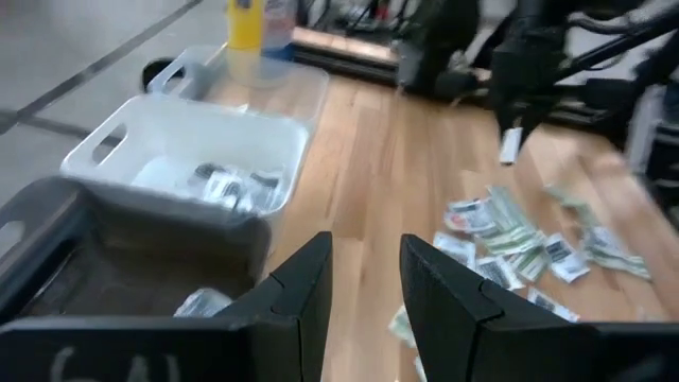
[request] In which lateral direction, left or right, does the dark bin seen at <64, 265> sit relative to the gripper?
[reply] left
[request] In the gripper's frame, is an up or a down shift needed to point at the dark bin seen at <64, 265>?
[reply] down
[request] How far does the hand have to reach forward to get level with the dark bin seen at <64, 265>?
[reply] 16.4 cm
